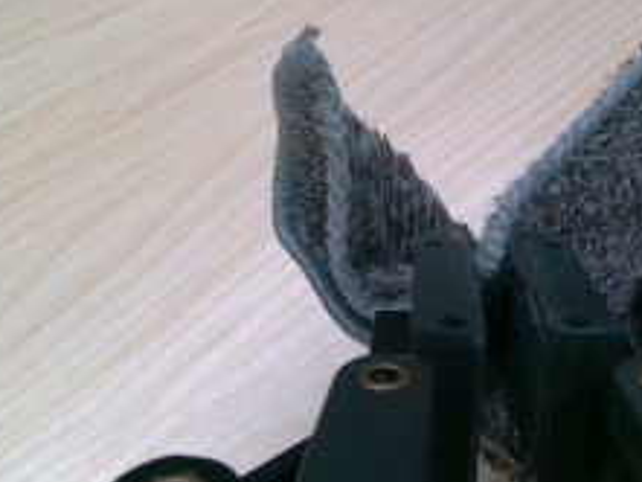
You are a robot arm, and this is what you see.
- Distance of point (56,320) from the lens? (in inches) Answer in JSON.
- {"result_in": 8.9}
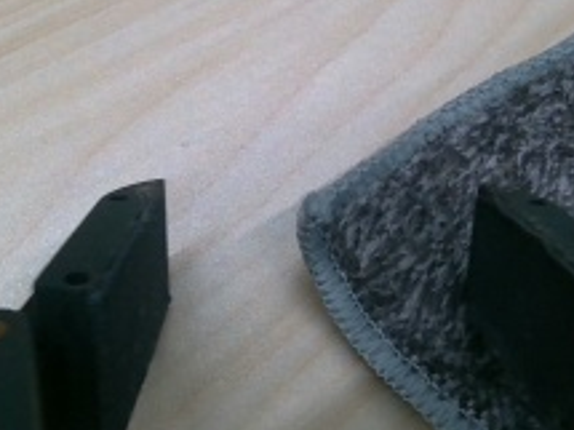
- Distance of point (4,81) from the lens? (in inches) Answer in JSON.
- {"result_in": 4.9}
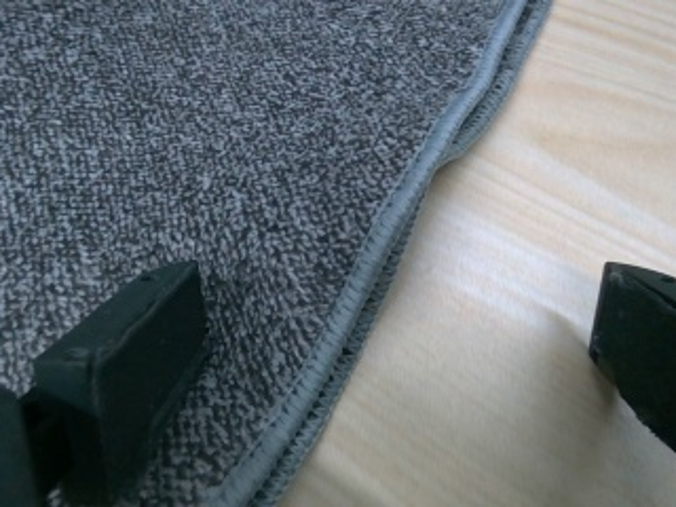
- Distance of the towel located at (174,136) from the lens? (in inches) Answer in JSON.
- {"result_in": 4.2}
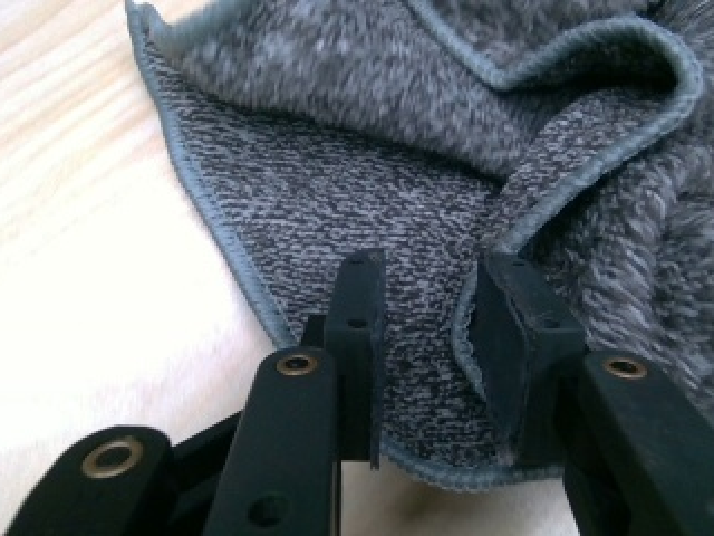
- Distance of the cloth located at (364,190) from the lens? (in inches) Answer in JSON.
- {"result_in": 4.3}
